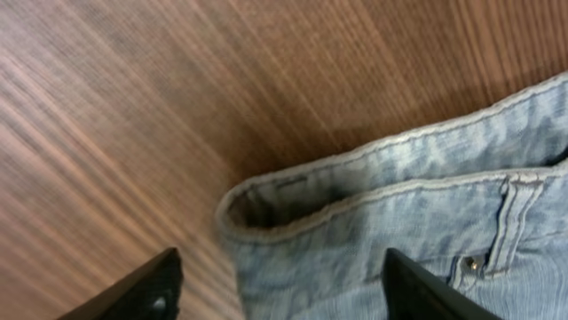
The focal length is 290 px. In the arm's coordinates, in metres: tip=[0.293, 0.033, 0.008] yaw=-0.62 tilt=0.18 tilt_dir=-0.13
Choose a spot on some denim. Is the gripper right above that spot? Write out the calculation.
Denim: pixel (448, 192)
Going straight down, the gripper lands at: (281, 262)
Offset right in the image ≈ 0.060 m
Offset up in the image ≈ 0.019 m
Image right, in the arm's axes = (cos(yaw), sin(yaw)) = (cos(-0.62), sin(-0.62)) = (0.814, -0.581)
Image up, in the arm's axes = (-sin(yaw), cos(yaw)) = (0.581, 0.814)
Move = offset right · image right + offset up · image up = 0.060 · (0.814, -0.581) + 0.019 · (0.581, 0.814) = (0.060, -0.019) m
New position = tip + move = (0.293, 0.033) + (0.060, -0.019) = (0.353, 0.014) m
Distance to move = √(0.060² + (-0.019)²) = 0.063 m
Lined up (within 0.02 m)? 0.063 ≥ 0.02, so no
